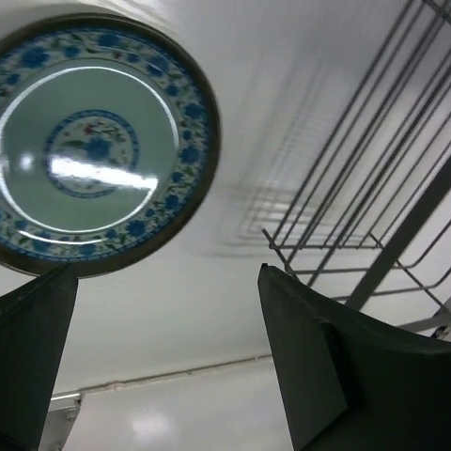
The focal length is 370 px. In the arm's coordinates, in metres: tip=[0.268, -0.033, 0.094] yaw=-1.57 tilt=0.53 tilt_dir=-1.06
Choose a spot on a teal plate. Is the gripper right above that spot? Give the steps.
Teal plate: at (79, 133)
Where the gripper would land: (98, 176)
Gap right in the image: about -0.007 m
Gap up in the image: about 0.028 m
Image right, in the arm's axes = (cos(yaw), sin(yaw)) = (cos(-1.57), sin(-1.57)) = (0.001, -1.000)
Image up, in the arm's axes = (-sin(yaw), cos(yaw)) = (1.000, 0.001)
Move = gap right * image right + gap up * image up = -0.007 * (0.001, -1.000) + 0.028 * (1.000, 0.001) = (0.028, 0.007) m
Target = tip + move = (0.268, -0.033) + (0.028, 0.007) = (0.296, -0.026) m
Length of the move = sqrt(0.028^2 + 0.007^2) = 0.029 m
Lined up (within 0.02 m)? 0.029 >= 0.02, so no
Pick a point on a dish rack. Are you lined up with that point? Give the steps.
Dish rack: at (388, 204)
Where the gripper would land: (98, 176)
Gap right in the image: about 0.303 m
Gap up in the image: about -0.108 m
Image right, in the arm's axes = (cos(yaw), sin(yaw)) = (cos(-1.57), sin(-1.57)) = (0.001, -1.000)
Image up, in the arm's axes = (-sin(yaw), cos(yaw)) = (1.000, 0.001)
Move = gap right * image right + gap up * image up = 0.303 * (0.001, -1.000) + (-0.108) * (1.000, 0.001) = (-0.108, -0.303) m
Target = tip + move = (0.268, -0.033) + (-0.108, -0.303) = (0.160, -0.336) m
Length of the move = sqrt((-0.108)^2 + (-0.303)^2) = 0.322 m
Lined up (within 0.02 m)? 0.322 >= 0.02, so no
